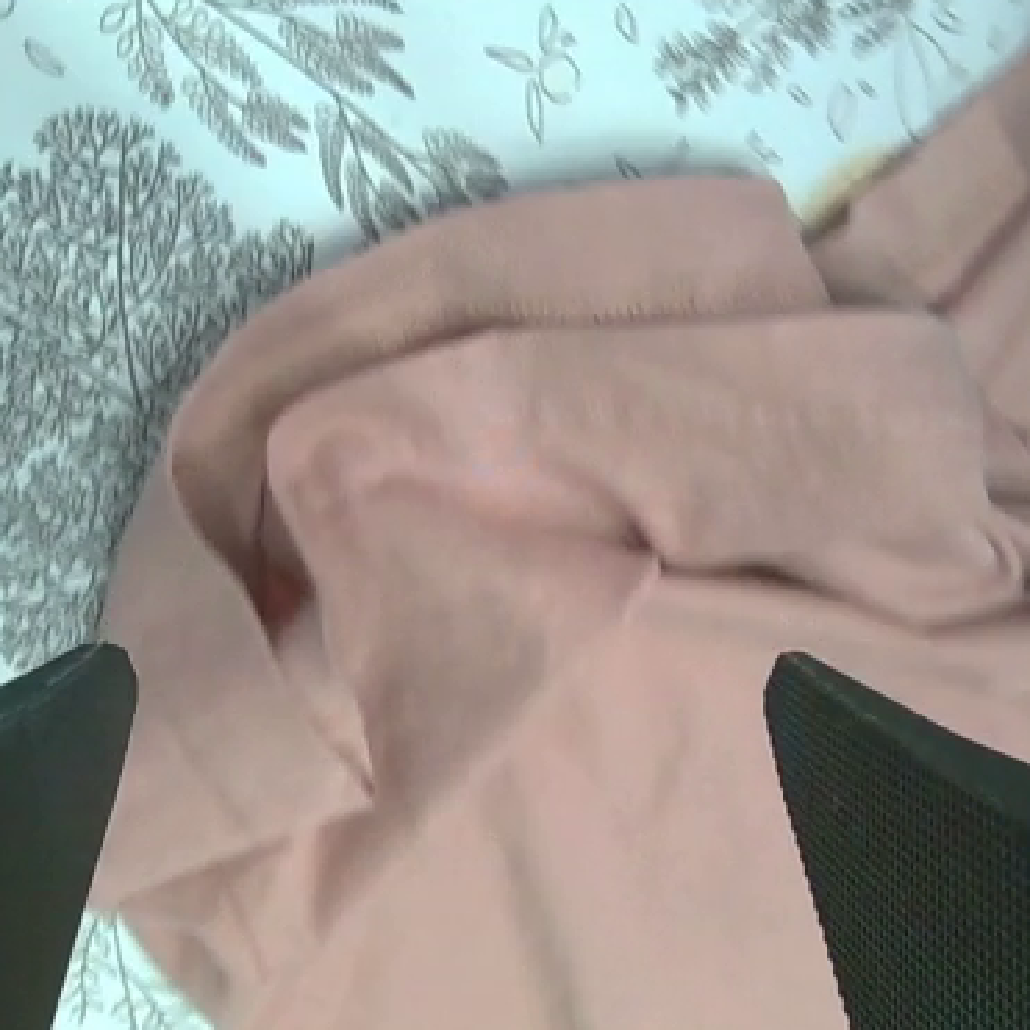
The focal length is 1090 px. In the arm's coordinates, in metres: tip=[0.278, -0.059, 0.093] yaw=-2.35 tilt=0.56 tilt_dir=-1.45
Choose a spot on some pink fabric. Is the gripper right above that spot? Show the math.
Pink fabric: at (492, 520)
Going straight down, the gripper lands at: (298, 469)
Offset right in the image ≈ 0.042 m
Offset up in the image ≈ -0.017 m
Image right, in the arm's axes = (cos(yaw), sin(yaw)) = (cos(-2.35), sin(-2.35)) = (-0.703, -0.711)
Image up, in the arm's axes = (-sin(yaw), cos(yaw)) = (0.711, -0.703)
Move = offset right × image right + offset up × image up = 0.042 × (-0.703, -0.711) + (-0.017) × (0.711, -0.703) = (-0.042, -0.018) m
Target = tip + move = (0.278, -0.059) + (-0.042, -0.018) = (0.236, -0.077) m
Distance to move = √((-0.042)² + (-0.018)²) = 0.046 m
Lined up (within 0.02 m)? 0.046 ≥ 0.02, so no
